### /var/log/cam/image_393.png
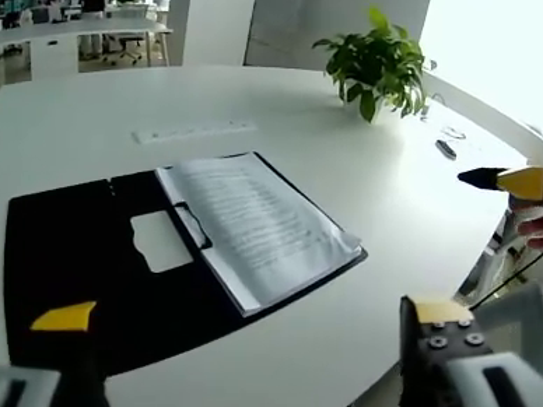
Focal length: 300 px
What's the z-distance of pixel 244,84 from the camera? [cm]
~100.0 cm.

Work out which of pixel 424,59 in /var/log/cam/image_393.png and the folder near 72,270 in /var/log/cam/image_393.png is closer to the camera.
The folder near 72,270 in /var/log/cam/image_393.png.

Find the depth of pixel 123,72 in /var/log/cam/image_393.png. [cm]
~90.4 cm.

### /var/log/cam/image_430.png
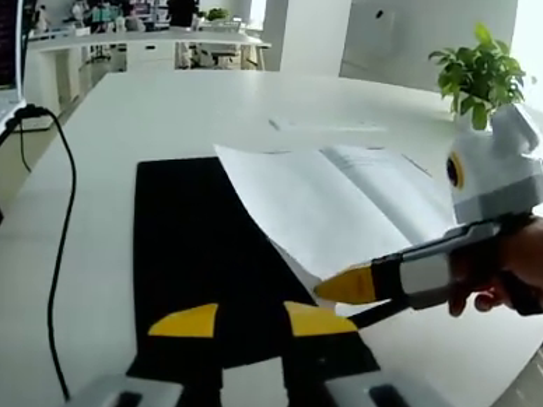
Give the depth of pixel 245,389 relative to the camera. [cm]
~18.1 cm.

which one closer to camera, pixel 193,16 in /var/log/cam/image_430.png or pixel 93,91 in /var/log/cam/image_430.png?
Pixel 93,91 in /var/log/cam/image_430.png.

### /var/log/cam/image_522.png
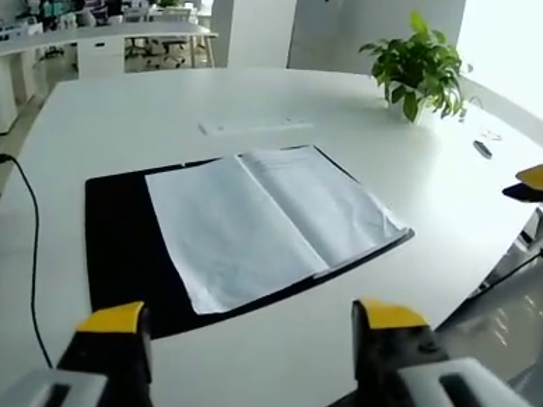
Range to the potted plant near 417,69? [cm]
~81.3 cm.

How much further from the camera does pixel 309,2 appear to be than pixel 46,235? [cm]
~273.5 cm.

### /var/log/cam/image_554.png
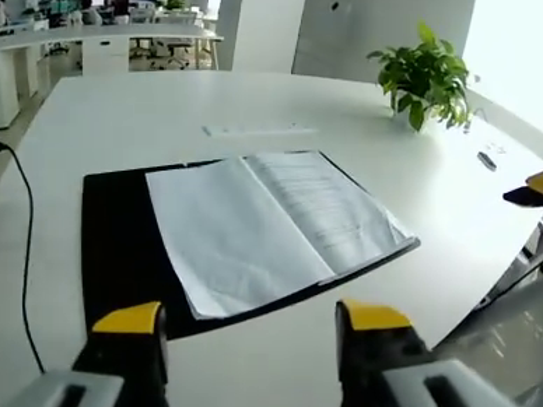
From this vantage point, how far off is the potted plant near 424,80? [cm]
~81.0 cm.

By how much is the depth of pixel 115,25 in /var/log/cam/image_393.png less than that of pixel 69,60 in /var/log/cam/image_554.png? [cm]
174.2 cm.

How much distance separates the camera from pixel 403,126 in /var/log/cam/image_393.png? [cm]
~101.4 cm.

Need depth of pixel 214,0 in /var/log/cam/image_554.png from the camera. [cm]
~536.6 cm.

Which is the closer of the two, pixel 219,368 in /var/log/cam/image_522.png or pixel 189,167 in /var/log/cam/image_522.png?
Pixel 219,368 in /var/log/cam/image_522.png.

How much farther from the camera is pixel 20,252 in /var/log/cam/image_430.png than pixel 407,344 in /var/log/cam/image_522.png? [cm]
15.0 cm.

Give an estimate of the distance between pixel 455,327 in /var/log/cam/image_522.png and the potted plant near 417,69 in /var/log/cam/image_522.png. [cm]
~81.2 cm.

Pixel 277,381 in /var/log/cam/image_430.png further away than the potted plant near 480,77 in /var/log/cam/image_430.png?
Nope.

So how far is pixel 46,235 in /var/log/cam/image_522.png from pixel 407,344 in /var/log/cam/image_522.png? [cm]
~45.2 cm.

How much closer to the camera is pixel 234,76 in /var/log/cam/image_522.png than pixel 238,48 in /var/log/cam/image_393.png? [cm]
184.1 cm.

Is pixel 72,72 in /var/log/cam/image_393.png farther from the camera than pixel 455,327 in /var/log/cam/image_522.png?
Yep.

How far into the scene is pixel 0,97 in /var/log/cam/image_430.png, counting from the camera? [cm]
~19.7 cm.

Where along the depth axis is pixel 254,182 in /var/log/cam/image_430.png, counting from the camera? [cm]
~39.8 cm.

